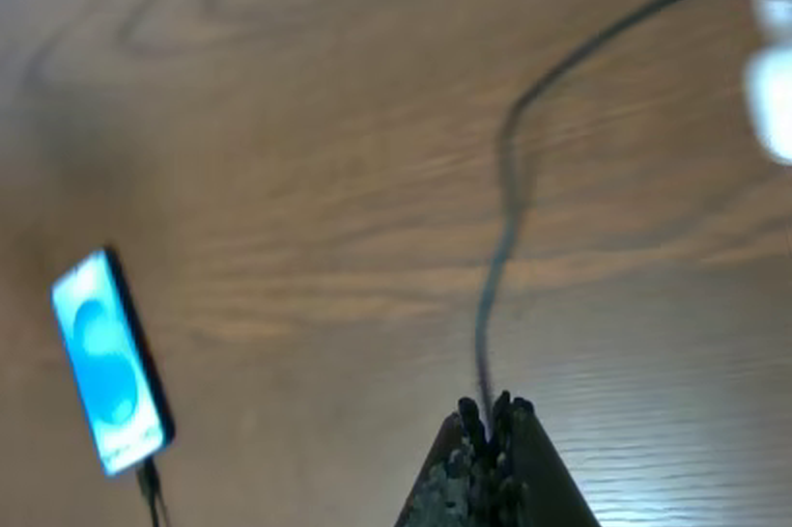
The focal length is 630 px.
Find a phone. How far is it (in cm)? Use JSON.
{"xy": [103, 338], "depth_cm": 47.4}
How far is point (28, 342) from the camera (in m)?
0.522
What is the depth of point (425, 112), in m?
0.384
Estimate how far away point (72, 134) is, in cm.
51.1
